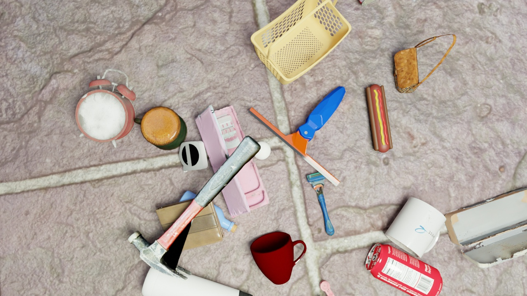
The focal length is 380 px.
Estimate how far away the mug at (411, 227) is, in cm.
80.4
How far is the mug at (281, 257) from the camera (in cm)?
78.4
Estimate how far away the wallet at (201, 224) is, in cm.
76.8
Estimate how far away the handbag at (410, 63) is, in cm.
77.6
